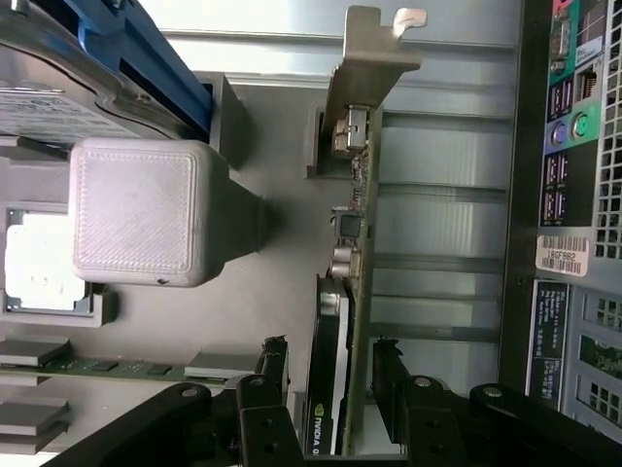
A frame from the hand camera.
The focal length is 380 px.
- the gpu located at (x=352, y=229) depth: 5.4 inches
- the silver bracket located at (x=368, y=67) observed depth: 3.7 inches
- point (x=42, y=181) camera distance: 8.2 inches
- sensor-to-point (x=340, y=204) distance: 8.3 inches
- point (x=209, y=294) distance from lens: 8.4 inches
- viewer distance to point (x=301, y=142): 8.3 inches
